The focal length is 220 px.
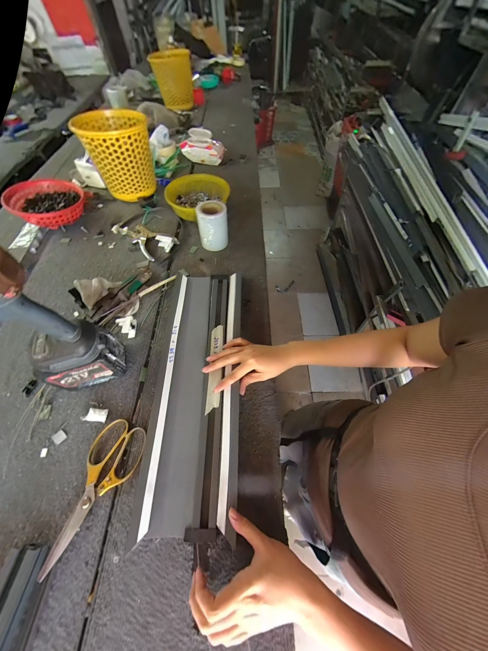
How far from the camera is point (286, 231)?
8.633ft

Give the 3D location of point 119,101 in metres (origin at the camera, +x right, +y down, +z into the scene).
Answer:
(-0.705, -1.270, 1.257)

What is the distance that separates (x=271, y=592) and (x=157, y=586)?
15.6cm

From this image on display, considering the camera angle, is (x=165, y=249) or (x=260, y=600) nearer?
(x=260, y=600)

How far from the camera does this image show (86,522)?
32.9 centimetres

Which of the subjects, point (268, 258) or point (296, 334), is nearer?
point (296, 334)

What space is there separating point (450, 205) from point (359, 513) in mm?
1289

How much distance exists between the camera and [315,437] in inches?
16.83

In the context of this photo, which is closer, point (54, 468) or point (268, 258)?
point (54, 468)

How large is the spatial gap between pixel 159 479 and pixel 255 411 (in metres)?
0.18

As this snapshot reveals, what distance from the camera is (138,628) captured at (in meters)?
0.28

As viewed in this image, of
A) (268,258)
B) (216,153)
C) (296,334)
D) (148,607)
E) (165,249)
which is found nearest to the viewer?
(148,607)

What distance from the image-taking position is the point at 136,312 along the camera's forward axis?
52.0 cm

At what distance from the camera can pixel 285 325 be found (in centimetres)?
178.9

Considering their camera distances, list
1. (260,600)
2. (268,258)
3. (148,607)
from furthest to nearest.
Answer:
(268,258) > (148,607) > (260,600)

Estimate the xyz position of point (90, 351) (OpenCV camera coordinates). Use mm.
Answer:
(-246, 42, 356)

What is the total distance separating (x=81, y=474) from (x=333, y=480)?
0.41 metres

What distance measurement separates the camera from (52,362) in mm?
333

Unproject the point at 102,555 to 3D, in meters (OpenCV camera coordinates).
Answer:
(-0.200, 0.323, 0.311)

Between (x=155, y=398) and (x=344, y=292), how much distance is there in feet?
6.16

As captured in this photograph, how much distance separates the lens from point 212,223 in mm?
566

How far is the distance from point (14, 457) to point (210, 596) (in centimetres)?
38.1

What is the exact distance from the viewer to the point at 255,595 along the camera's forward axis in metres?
0.25
